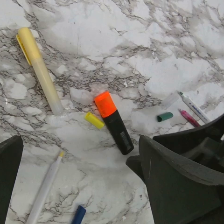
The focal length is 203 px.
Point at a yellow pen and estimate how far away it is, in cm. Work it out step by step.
Pixel: (39, 70)
Edge pixels: (21, 28), (58, 114)
Apparent span = √((58 - 21)² + (114 - 28)²) = 94 px
True span ≈ 11.7 cm
Distance from the camera = focal length · true span / apparent span = 203 · 11.7 / 94 = 25.3 cm
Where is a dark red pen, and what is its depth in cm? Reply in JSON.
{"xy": [189, 118], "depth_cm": 39.8}
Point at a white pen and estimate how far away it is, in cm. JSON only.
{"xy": [194, 106], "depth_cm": 40.2}
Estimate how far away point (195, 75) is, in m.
0.418
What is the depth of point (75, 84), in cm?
29.8
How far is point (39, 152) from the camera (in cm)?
27.4
